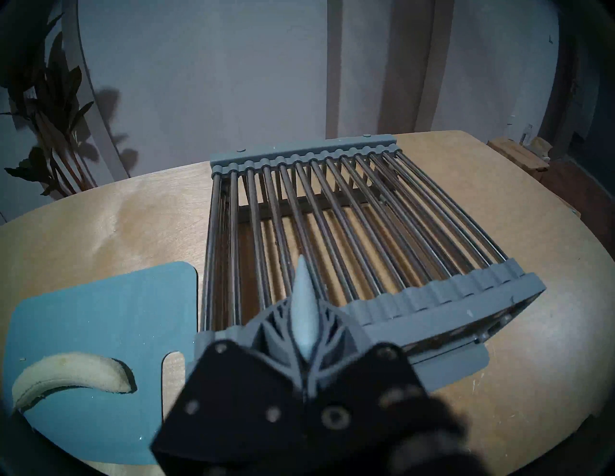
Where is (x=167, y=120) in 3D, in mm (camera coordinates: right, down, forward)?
(-812, -700, 1276)

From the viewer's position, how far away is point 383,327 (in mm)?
104

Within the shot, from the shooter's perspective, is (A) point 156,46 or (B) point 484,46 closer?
(A) point 156,46

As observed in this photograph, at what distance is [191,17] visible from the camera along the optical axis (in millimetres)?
945

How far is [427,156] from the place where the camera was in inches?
16.54

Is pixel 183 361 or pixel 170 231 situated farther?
pixel 170 231

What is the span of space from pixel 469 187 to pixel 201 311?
1.349 ft

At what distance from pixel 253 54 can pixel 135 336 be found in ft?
4.338

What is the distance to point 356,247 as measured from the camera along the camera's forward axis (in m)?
0.151

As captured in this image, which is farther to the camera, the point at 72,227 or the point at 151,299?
the point at 72,227

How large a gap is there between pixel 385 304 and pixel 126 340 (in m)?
0.227

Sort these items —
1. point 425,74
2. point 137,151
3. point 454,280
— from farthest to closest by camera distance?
point 425,74 > point 137,151 > point 454,280

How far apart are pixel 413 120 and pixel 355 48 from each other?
72.5cm

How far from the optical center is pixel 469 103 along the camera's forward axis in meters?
1.476

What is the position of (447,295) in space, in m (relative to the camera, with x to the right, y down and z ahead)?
(0.073, 0.029, 0.112)

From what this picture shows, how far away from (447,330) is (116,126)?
175.9 centimetres

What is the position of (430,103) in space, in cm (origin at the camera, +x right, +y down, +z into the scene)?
(88.4, -94.6, 149.6)

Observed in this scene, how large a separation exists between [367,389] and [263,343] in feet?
0.151

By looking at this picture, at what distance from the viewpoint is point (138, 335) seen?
195 millimetres

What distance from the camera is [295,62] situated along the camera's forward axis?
1111mm

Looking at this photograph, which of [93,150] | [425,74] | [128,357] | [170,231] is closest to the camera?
[128,357]

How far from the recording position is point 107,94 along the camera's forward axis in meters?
1.062

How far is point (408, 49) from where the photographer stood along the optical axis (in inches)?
52.21
